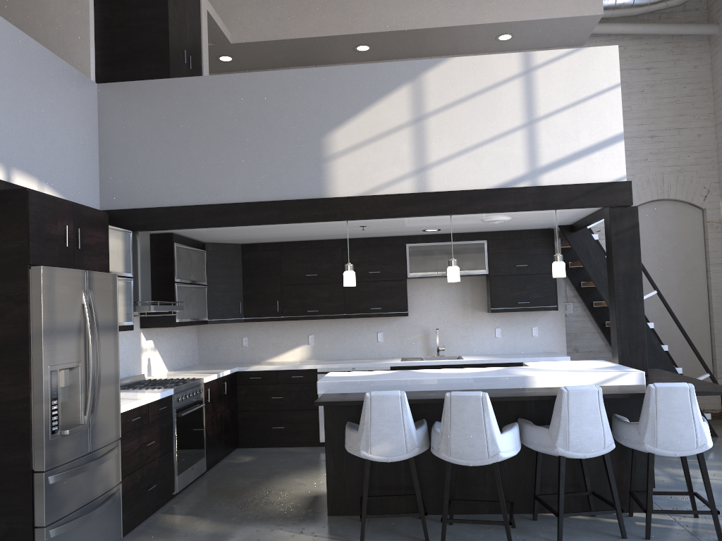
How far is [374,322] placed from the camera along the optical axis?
740 cm

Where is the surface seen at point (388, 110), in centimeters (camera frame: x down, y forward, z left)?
(-140, 514, -22)

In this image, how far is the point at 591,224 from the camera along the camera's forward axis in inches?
238

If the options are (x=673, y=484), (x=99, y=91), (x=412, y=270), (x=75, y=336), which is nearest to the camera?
(x=75, y=336)

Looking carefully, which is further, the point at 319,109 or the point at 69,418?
the point at 319,109

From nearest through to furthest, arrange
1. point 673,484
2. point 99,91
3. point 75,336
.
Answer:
point 75,336 → point 673,484 → point 99,91

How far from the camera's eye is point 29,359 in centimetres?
331

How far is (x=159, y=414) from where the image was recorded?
4.79 meters

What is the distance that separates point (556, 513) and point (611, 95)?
10.6 ft

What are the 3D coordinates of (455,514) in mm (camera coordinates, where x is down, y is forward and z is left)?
(1647, 4389, -661)

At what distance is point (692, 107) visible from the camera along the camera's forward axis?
7569 millimetres

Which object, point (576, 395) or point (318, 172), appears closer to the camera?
point (576, 395)

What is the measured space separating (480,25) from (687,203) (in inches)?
131

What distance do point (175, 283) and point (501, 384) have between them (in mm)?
3295

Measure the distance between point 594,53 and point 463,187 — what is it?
149cm

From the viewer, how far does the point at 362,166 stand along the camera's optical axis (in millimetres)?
5139

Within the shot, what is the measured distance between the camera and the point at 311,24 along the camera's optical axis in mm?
7181

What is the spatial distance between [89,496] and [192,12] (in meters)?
4.51

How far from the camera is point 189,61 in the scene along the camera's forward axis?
5861 millimetres

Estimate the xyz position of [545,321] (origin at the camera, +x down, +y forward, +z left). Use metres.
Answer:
(0.48, 7.22, -2.13)

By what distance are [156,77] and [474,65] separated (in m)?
2.70

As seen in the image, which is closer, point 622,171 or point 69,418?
point 69,418

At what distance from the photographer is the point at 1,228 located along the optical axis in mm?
3351
